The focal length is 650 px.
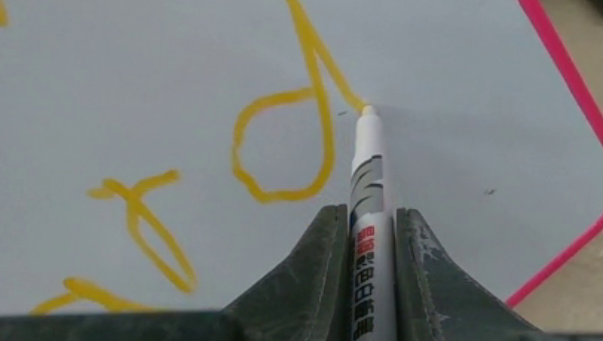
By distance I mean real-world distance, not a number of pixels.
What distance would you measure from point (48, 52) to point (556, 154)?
0.150 metres

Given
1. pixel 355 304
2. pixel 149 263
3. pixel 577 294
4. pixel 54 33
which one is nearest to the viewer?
pixel 355 304

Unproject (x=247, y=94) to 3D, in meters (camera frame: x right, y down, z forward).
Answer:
(-0.013, -0.020, 0.168)

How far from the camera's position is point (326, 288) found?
9.3cm

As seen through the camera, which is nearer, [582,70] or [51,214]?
[51,214]

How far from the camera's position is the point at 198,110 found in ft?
0.550

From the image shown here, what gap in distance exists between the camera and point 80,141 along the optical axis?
16.5 cm

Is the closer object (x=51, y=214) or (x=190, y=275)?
(x=51, y=214)

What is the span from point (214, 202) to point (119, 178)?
0.086 ft

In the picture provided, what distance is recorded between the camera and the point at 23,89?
155 millimetres

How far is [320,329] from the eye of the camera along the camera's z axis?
0.078m

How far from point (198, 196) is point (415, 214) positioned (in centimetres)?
7.1

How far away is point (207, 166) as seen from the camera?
0.177 meters

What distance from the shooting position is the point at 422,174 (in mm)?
196

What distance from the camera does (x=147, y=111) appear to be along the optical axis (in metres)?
0.165

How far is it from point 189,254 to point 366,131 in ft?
0.208

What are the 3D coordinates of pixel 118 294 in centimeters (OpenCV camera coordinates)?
(-5.2, 3.5, 19.6)

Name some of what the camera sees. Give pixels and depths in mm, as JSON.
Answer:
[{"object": "marker pen", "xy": [364, 156], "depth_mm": 160}]
